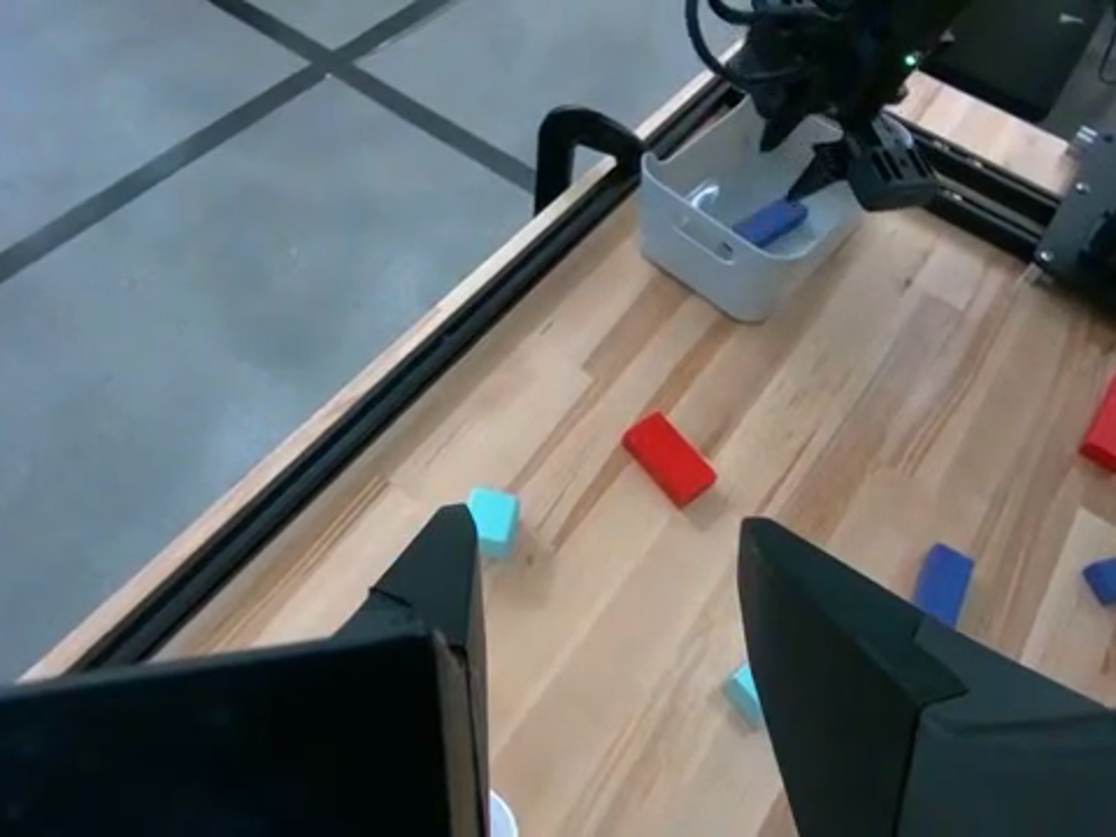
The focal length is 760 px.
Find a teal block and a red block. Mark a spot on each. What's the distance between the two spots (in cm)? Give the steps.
Teal block: pixel (491, 503), depth ≈ 43.9 cm
Red block: pixel (677, 466), depth ≈ 48.2 cm
Gap in the image plane ≈ 11.4 cm
Depth gap = 48.2 − 43.9 = 4.3 cm
Straight-line distance = √(gap in the image plane² + depth gap²) = √(11.4² + 4.3²) = 12.2 cm
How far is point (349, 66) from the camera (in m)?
1.98
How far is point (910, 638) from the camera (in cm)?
6.9
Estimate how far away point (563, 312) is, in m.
0.55
